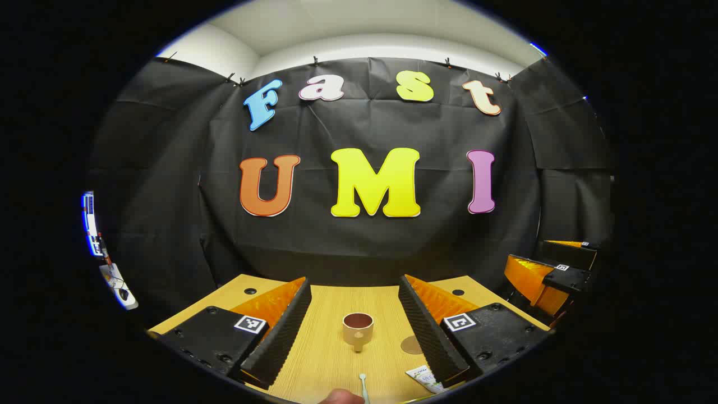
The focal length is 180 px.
Let me know the depth of point <213, 216>. Reply in plain English.
Answer:
The estimated depth of point <213, 216> from the camera is 63.5 centimeters.
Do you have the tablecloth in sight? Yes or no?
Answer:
no
Need depth of the tan cup seen at <358, 329> from the camera. Reply in plain English.
Answer:
The distance between the lens and the tan cup seen at <358, 329> is 29.5 centimeters.
how far is point <452, 263> from point <395, 329> in real life
Reply in plain English.
Answer:
Straight-line distance, point <395, 329> to point <452, 263>: 40.6 centimeters.
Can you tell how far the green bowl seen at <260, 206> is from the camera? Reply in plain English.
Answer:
I don't see a green bowl.
